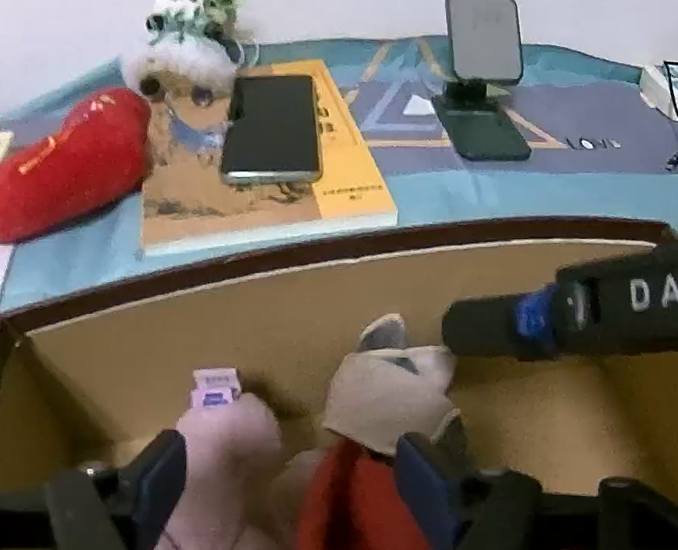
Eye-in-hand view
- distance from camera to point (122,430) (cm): 27.0
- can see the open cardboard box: yes
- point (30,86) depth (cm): 52.3
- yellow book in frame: yes
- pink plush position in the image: (227,486)
